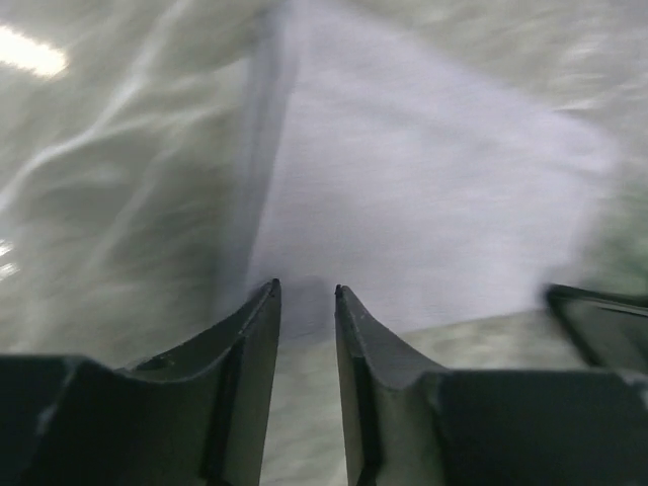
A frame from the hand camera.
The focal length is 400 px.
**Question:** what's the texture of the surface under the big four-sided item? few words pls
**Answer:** shiny and wrinkled

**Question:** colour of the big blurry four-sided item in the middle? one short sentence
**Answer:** It's a pale lavender-white.

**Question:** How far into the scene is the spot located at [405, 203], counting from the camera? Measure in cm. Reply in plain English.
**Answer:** About 19.9 cm from the camera.

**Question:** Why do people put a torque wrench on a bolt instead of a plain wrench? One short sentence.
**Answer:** It lets you tighten the bolt to a set torque so it isn't too loose or too tight.

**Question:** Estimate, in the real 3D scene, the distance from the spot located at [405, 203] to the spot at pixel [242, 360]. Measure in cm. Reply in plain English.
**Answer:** Around 13.9 cm, point to point.

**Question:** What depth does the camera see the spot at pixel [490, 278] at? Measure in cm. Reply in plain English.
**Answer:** Approximately 25.7 cm.

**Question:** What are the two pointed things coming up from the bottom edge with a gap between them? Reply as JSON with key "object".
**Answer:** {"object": "gripper fingers"}

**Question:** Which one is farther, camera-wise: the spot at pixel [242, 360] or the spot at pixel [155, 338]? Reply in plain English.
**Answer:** The spot at pixel [155, 338] is farther.

